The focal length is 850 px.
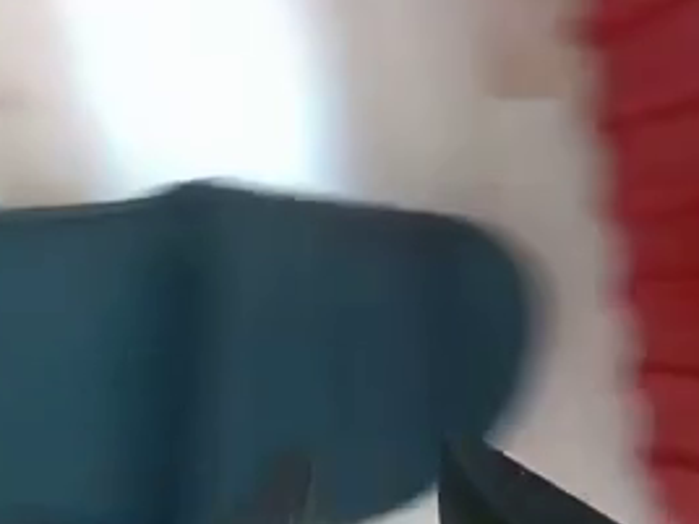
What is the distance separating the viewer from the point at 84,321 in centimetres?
21.2

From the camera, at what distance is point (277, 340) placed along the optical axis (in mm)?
197

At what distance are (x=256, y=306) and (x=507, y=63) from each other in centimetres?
15.6

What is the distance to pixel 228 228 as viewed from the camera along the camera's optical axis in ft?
0.637

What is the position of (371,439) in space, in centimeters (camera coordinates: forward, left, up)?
(21.6, -0.5, -4.6)

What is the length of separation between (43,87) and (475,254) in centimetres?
13.6

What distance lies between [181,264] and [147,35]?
0.081 meters

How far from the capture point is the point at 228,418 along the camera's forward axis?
19.0cm

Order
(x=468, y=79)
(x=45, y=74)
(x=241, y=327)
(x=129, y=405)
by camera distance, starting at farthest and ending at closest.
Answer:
(x=468, y=79), (x=45, y=74), (x=129, y=405), (x=241, y=327)

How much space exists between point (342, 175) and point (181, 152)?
53 millimetres

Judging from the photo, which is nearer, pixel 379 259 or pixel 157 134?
pixel 379 259

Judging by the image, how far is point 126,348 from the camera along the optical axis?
0.215 metres

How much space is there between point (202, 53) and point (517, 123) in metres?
0.114

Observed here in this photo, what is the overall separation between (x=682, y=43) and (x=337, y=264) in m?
0.141

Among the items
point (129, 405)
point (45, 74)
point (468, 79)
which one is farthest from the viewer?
point (468, 79)

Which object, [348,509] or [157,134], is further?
[157,134]

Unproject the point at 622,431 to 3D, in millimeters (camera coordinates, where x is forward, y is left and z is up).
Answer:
(316, -100, -63)

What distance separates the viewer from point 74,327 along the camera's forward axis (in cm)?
21.1

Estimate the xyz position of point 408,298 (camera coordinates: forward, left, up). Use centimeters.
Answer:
(22.5, -1.5, -1.0)

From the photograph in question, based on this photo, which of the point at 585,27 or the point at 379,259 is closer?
the point at 379,259

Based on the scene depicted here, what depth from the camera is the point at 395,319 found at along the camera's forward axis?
0.220 m

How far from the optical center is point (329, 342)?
0.206 metres

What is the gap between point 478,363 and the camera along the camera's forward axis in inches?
10.10
